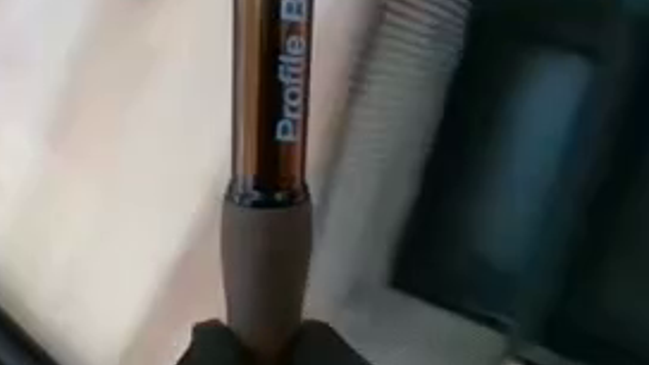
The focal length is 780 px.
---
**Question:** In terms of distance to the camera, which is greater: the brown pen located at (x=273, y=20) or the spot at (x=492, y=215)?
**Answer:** the spot at (x=492, y=215)

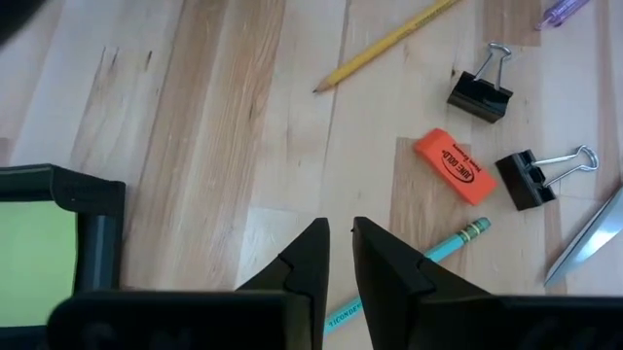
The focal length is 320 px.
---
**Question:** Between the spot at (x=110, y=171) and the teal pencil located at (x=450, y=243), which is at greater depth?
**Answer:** the spot at (x=110, y=171)

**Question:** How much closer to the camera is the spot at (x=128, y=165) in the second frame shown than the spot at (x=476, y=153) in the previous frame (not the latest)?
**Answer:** 60 millimeters

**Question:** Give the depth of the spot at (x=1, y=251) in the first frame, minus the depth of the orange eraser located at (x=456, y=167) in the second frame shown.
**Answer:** 180 millimeters

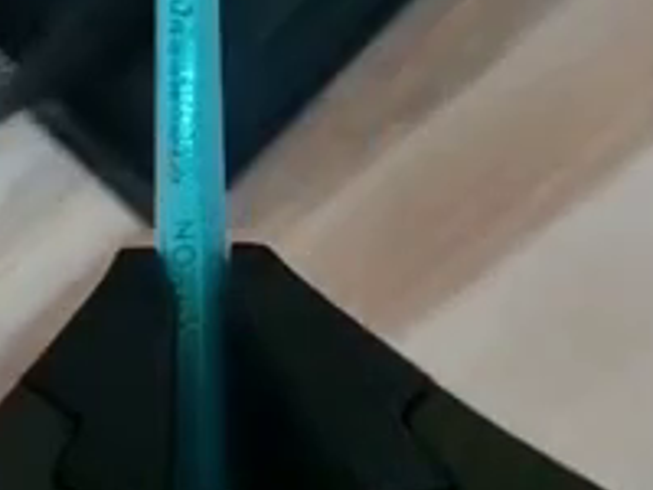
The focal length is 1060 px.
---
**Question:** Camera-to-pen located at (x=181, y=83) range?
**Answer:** 104 millimeters

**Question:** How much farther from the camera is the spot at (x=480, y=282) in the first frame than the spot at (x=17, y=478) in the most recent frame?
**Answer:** 211 millimeters

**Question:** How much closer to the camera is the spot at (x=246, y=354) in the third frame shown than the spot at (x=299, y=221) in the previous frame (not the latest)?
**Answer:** 108 millimeters

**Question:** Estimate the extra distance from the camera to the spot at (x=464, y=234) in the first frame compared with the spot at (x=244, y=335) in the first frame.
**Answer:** 177 millimeters

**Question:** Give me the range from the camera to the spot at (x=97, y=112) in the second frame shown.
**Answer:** 221 millimeters

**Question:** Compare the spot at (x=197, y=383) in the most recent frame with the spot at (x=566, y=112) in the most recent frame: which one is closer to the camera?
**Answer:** the spot at (x=197, y=383) in the most recent frame

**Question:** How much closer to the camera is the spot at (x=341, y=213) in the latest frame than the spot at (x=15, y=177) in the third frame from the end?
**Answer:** 56 millimeters

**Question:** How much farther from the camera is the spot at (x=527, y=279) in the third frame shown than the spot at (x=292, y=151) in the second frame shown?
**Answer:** 106 millimeters

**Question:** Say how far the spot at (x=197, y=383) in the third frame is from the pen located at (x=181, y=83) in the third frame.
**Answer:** 30 millimeters

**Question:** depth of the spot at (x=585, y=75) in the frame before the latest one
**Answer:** 203 millimeters

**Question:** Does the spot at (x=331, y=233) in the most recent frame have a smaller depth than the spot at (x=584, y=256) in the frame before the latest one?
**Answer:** nope

